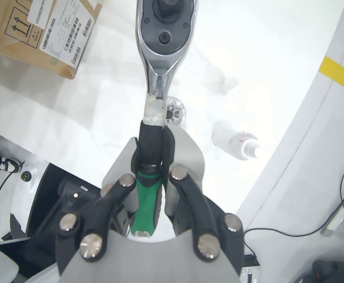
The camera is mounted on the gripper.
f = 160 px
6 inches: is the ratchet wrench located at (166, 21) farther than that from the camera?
No.
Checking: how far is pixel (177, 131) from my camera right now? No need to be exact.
5 inches.
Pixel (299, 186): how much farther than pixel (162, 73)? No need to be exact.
34 inches.
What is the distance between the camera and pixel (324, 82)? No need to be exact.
35 inches.
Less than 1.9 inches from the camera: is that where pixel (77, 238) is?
No.
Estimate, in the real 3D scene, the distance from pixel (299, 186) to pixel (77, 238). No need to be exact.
48 inches.
